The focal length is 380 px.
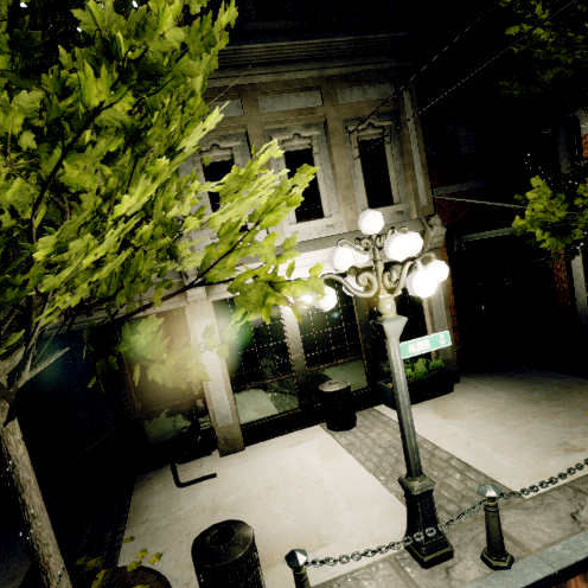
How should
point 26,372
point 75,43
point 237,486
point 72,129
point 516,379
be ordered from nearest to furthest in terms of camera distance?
1. point 72,129
2. point 75,43
3. point 26,372
4. point 237,486
5. point 516,379

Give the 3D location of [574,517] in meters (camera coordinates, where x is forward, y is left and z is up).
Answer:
(4.28, -3.07, -2.47)

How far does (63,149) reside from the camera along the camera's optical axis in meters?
2.03

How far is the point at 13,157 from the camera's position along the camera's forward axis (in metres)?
1.84

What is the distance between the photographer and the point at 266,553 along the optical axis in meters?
4.43

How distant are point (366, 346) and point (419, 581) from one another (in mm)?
4712

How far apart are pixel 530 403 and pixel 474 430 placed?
144cm

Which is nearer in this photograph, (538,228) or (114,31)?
(114,31)

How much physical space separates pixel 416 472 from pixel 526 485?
2.03m

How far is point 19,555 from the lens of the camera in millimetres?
5101

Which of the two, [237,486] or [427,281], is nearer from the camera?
[427,281]

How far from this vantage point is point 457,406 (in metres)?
7.55

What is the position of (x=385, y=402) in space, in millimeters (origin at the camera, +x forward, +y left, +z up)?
(7987, -1891, -2289)

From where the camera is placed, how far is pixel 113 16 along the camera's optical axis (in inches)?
76.7

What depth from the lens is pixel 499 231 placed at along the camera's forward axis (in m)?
8.02

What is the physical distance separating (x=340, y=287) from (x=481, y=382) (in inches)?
149

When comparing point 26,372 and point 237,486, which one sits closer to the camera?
point 26,372

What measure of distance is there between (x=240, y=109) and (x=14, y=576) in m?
8.15

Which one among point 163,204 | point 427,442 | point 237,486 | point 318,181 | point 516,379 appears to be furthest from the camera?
point 516,379

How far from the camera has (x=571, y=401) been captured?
6.95m

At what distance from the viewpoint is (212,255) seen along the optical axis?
2.83m

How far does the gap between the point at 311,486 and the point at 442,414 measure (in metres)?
3.10

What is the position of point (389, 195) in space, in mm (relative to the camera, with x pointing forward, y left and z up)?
(8315, -1972, 2064)
